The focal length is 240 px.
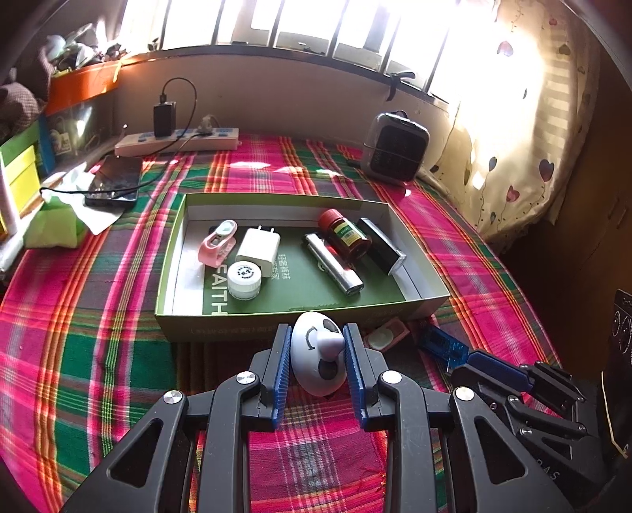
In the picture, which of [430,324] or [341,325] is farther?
[430,324]

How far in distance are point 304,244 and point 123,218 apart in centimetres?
22.0

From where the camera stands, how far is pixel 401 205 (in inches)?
15.31

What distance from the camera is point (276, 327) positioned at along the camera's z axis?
0.16 meters

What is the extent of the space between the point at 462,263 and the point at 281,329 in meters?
0.31

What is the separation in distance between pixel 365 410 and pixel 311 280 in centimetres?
15.8

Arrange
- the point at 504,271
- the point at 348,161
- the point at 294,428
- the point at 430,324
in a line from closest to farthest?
the point at 294,428, the point at 430,324, the point at 504,271, the point at 348,161

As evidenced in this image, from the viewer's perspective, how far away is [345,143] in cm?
56.5

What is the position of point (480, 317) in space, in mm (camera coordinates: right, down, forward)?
(200, 60, 242)

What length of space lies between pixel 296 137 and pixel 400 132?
0.27 meters

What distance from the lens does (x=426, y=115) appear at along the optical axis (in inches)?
20.68

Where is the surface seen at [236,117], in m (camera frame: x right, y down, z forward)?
(-0.186, -0.359, 0.476)

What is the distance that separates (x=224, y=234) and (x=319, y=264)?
0.310ft

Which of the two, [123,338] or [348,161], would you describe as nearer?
[123,338]

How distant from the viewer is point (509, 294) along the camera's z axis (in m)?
0.29

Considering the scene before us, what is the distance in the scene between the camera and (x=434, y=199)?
464 mm

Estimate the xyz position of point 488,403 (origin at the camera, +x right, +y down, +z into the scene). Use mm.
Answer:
(102, 79, 99)

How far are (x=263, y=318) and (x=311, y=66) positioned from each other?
56.6cm

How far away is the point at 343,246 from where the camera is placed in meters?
0.23

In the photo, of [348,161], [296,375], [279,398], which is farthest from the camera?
[348,161]

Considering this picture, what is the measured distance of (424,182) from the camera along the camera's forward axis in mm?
527

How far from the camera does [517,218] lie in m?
0.49

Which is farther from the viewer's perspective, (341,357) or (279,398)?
(341,357)
